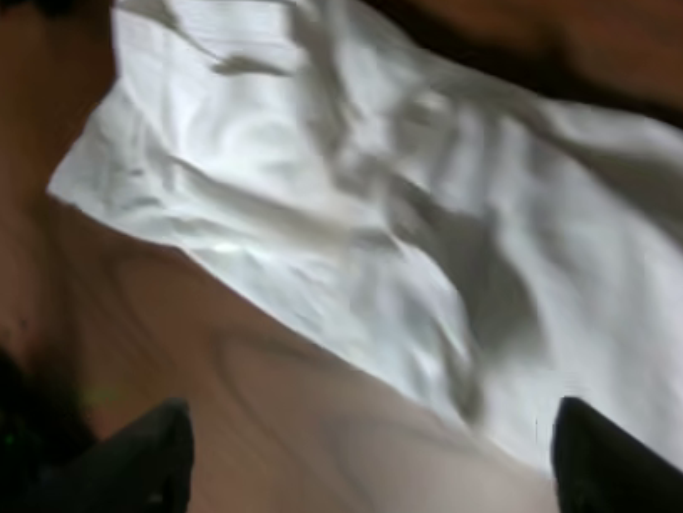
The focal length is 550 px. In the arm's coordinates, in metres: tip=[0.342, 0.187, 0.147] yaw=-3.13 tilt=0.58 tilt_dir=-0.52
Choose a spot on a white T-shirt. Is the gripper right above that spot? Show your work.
White T-shirt: at (546, 260)
Where the gripper would land: (541, 290)
Error right in the picture ≈ 0.001 m
Error up in the picture ≈ 0.011 m
Picture right, in the arm's axes = (cos(yaw), sin(yaw)) = (cos(-3.13), sin(-3.13)) = (-1.000, -0.012)
Picture up, in the arm's axes = (-sin(yaw), cos(yaw)) = (0.012, -1.000)
Move = error right × picture right + error up × picture up = 0.001 × (-1.000, -0.012) + 0.011 × (0.012, -1.000) = (-0.001, -0.011) m
New position = tip + move = (0.342, 0.187) + (-0.001, -0.011) = (0.341, 0.176) m
Distance to move = √((-0.001)² + (-0.011)²) = 0.011 m
Lined up (within 0.02 m)? 0.011 < 0.02, so yes
